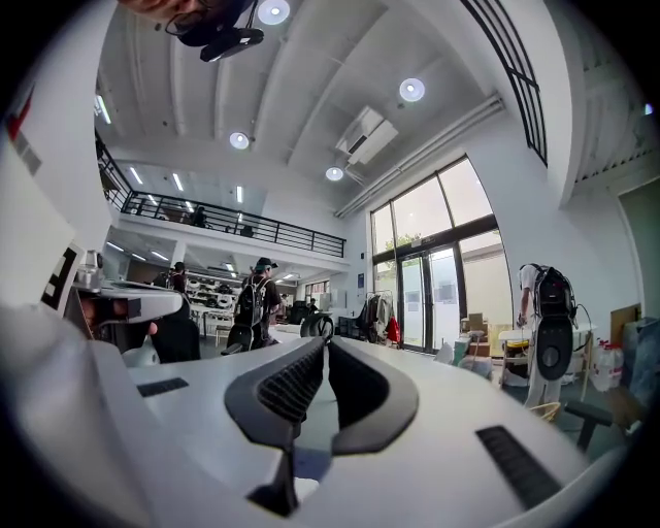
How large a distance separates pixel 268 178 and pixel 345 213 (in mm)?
3372

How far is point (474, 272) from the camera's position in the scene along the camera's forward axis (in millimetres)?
2572

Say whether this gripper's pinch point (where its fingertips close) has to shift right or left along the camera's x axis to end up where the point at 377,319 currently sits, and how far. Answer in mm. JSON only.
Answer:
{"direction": "right", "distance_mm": 1284}

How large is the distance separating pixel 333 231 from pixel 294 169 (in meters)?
2.974

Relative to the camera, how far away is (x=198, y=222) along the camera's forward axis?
3938mm

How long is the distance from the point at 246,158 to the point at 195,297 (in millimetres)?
5251

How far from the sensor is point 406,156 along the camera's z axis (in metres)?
3.480

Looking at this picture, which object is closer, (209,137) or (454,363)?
(454,363)

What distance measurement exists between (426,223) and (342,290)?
369.5 cm

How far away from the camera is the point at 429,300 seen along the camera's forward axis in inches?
133.68

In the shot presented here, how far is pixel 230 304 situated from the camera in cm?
390.0

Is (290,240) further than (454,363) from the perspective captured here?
Yes

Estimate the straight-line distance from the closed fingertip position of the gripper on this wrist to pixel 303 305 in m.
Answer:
3.910

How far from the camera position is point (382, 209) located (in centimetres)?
515.1

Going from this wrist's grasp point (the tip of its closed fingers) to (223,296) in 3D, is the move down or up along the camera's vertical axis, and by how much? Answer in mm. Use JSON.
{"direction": "down", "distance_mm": 921}

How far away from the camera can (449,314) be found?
2914mm

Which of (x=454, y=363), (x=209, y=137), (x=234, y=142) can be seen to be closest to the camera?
(x=454, y=363)

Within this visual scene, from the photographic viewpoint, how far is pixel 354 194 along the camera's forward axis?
590.7 cm

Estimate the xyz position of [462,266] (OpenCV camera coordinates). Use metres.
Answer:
(2.926, 0.101, 2.819)

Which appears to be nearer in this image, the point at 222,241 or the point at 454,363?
the point at 454,363

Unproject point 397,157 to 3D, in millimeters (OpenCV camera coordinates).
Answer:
(2066, -3209, 4004)

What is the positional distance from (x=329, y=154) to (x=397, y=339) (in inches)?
243.87

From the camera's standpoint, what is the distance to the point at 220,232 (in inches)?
154.24

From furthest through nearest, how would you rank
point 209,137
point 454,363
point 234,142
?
point 209,137 > point 234,142 > point 454,363

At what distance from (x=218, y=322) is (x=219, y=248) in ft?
6.953

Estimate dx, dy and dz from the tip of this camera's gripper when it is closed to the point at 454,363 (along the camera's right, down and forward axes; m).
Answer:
(1.773, 1.392, 1.511)

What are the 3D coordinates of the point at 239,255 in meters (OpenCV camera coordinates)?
(-2.867, -0.216, 4.528)
